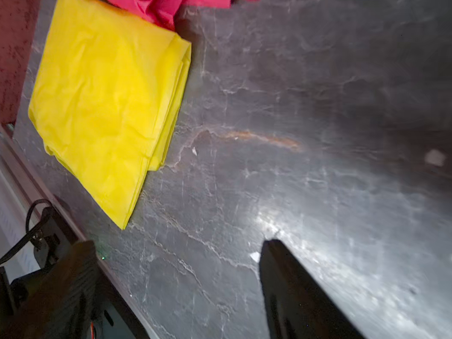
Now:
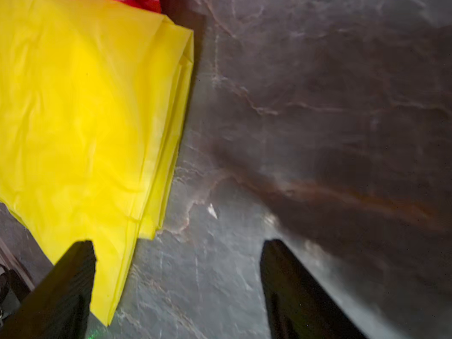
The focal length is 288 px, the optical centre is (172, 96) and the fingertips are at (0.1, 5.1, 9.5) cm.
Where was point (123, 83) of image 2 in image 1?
[148, 71]
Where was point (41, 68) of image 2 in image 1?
[93, 60]
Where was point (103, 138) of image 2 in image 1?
[132, 106]
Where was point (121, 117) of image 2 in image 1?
[145, 92]
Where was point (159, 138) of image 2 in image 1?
[166, 107]
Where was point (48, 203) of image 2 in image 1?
[89, 149]
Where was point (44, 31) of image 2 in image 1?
[98, 36]
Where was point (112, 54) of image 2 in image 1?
[143, 53]
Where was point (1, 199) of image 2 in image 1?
[52, 150]
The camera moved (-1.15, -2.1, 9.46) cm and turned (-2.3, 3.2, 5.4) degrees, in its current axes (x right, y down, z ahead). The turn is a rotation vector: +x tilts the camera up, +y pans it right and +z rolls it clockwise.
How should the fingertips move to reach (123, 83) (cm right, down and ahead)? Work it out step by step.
Match in image 1: (148, 71)
Lens distortion: small, but non-square pixels can throw off triangulation
Estimated depth ≈ 14.4 cm
Right of the camera = (x − centre x) × depth / focal length = (123 − 172) × 14.4 / 288 = -2.5 cm
Down from the camera = (y − centre y) × depth / focal length = (83 − 96) × 14.4 / 288 = -0.7 cm
Offset = (right, down, depth) − fingertips = (-2.5, -0.7, 14.4) − (0.1, 5.1, 9.5) = (-2.6, -5.8, 4.9) cm
Would the fingertips close on that exact spot? no
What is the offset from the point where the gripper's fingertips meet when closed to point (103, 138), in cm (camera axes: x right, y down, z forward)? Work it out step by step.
Match in image 1: (132, 106)
Lens distortion: small
With the camera's turn undone = (132, 106) rotated by (2.3, -3.2, -5.4) degrees = (116, 99)
Shift in y = 99 − 138 = -39 px
Pixels from centre = 99 − 96 = 3 px
Depth = (focal length × move down − pixels from centre × move ahead) / shift = (288 × (-2.1) − 3 × 9.46) / (-39) = (-604.8 − 28.38) / (-39) = -633.18 / (-39) = 16.2 cm
Right of the camera ≈ -3.9 cm
Down from the camera ≈ 2.2 cm
Offset = (right, down, depth) − fingertips = (-3.9, 2.2, 16.2) − (0.1, 5.1, 9.5) = (-4.0, -2.9, 6.7) cm
Would the fingertips close on that exact spot? no
